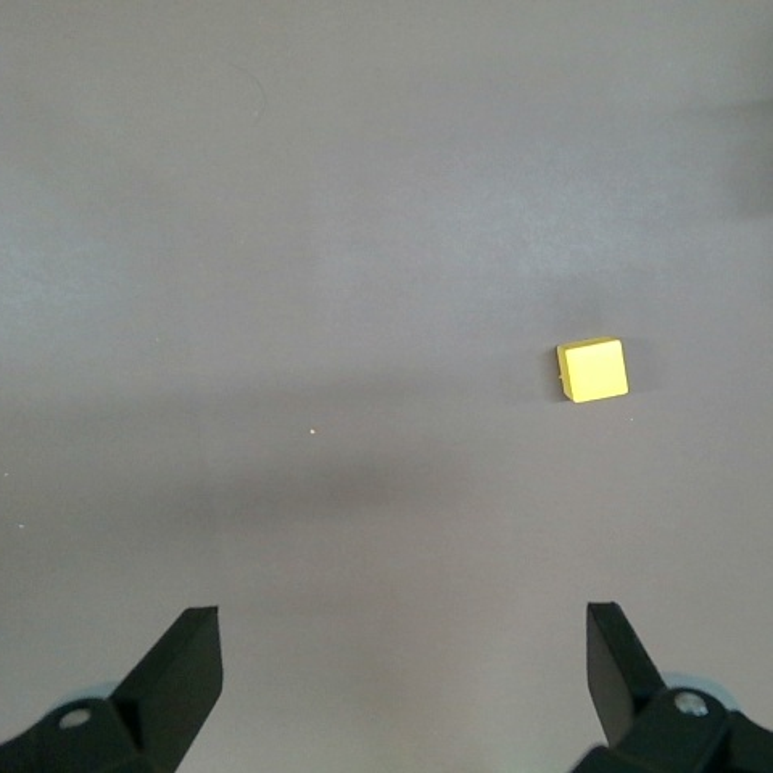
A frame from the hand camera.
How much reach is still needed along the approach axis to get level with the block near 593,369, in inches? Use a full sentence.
The along-axis distance from the fingertips to the block near 593,369 works out to 15.2 inches.
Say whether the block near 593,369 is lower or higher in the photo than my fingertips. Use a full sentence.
In the photo, the block near 593,369 appears higher than the fingertips.
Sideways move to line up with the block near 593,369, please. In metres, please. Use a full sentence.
To line the gripper up with the block near 593,369, it needs to move 0.143 metres to the right.
